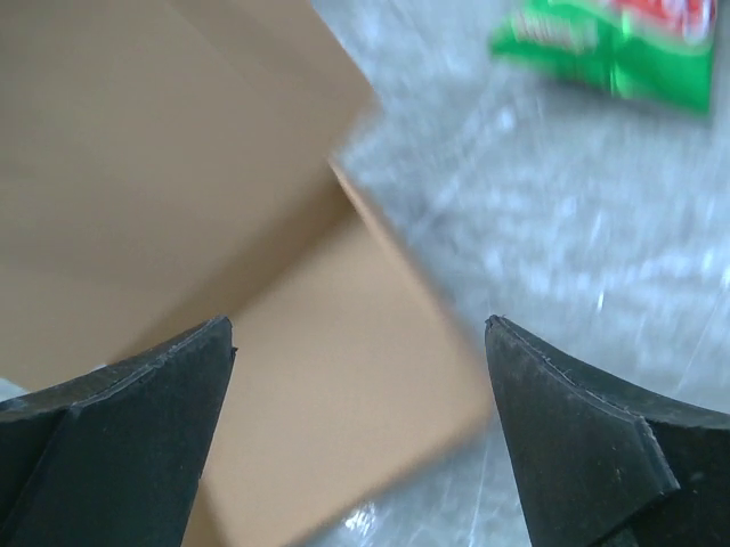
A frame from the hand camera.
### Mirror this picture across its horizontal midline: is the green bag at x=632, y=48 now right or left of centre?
right

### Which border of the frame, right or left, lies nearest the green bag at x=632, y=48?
right

